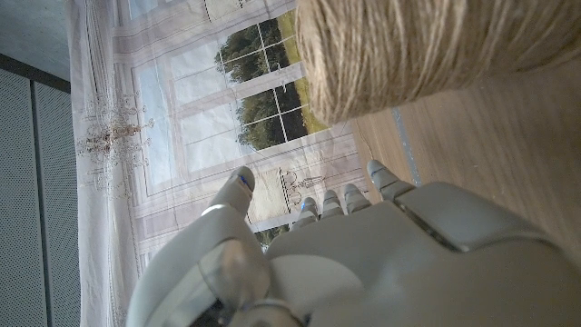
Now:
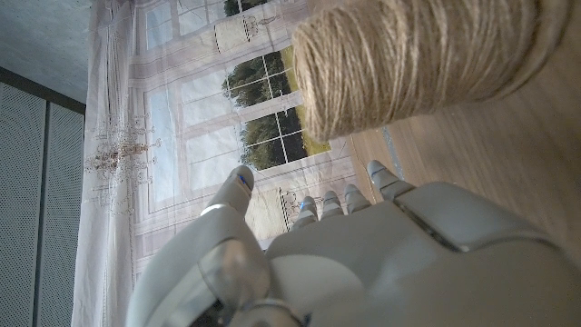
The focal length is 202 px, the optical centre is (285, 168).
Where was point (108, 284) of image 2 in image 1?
[113, 266]
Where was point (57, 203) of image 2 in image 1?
[55, 186]
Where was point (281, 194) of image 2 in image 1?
[281, 174]
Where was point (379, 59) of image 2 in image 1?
[411, 17]
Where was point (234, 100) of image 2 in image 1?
[228, 75]
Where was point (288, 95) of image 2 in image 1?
[286, 69]
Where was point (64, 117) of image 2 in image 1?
[51, 97]
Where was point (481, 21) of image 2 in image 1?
out of view
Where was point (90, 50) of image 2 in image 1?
[68, 21]
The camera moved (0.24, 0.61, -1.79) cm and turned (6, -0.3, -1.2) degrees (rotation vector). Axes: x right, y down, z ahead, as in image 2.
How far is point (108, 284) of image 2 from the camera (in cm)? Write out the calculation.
Same point in image 1: (113, 266)
Lens distortion: small, but non-square pixels can throw off triangulation
Depth ≈ 55.5 cm
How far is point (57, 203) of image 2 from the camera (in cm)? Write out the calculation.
Same point in image 1: (55, 186)
Lens distortion: small
Without the rotation = (55, 186) rotated by (-6, 0.3, 1.2) degrees = (54, 203)
Shift in x = 54 - 57 = -3 px, too small to triangulate
Depth ≈ 110.7 cm
